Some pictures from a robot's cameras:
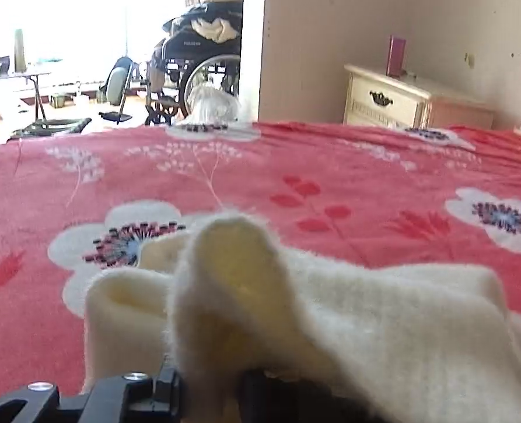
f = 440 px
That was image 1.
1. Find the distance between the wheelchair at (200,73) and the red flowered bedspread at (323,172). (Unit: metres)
1.62 metres
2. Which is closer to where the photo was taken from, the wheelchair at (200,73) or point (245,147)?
point (245,147)
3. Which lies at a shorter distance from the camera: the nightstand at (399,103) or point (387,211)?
point (387,211)
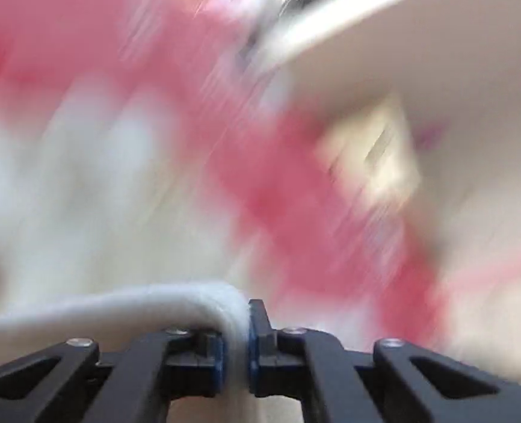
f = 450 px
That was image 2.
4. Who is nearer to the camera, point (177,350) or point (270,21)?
point (177,350)
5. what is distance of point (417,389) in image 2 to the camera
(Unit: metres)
0.07 metres
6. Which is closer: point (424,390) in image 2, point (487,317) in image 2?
point (424,390) in image 2
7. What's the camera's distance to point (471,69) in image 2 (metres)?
1.80 metres
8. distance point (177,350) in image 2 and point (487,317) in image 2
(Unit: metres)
1.67 metres
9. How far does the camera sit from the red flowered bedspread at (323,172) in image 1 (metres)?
0.77 metres
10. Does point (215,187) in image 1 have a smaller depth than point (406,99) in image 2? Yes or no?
yes
